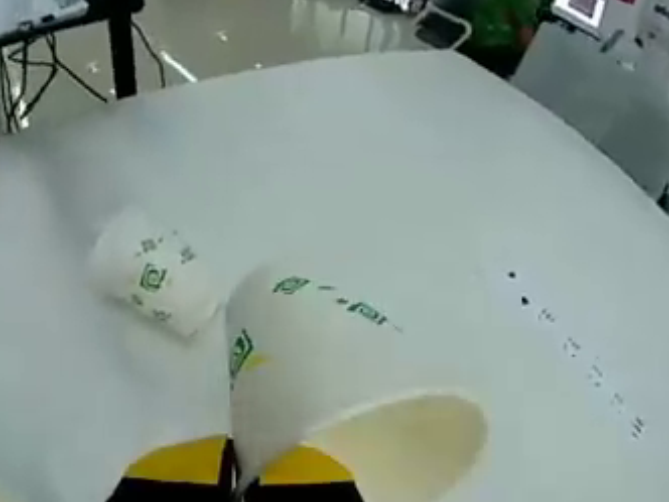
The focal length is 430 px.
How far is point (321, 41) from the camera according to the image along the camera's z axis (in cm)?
265.8

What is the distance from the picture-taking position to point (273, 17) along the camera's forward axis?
2864mm

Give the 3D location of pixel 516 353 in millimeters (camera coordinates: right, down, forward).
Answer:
(176, 96, 368)

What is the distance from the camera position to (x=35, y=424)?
8.47 inches

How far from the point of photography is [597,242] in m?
0.540

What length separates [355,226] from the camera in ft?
1.401

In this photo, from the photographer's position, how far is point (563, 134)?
0.777 meters

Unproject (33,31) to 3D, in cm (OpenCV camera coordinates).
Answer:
(-28.8, -22.3, 30.0)

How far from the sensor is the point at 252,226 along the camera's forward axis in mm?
392

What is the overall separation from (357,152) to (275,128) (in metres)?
0.109

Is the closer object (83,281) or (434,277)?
(83,281)

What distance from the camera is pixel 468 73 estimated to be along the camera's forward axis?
33.91 inches

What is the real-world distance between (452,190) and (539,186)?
184 mm

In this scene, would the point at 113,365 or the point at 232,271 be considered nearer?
the point at 113,365

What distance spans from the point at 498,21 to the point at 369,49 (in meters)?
1.210

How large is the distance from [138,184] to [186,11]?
9.892 feet

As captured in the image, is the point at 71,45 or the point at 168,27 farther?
the point at 168,27

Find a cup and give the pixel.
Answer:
(339, 386)
